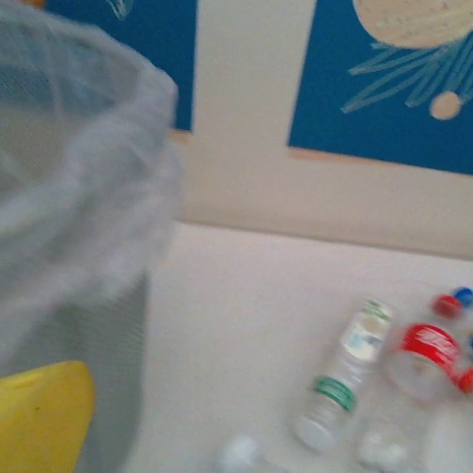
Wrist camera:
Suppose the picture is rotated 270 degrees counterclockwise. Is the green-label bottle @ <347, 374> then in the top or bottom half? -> Bottom.
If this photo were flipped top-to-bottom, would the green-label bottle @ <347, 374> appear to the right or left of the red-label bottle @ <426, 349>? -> Left.
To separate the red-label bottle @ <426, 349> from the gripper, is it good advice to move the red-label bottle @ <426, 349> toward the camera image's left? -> No.
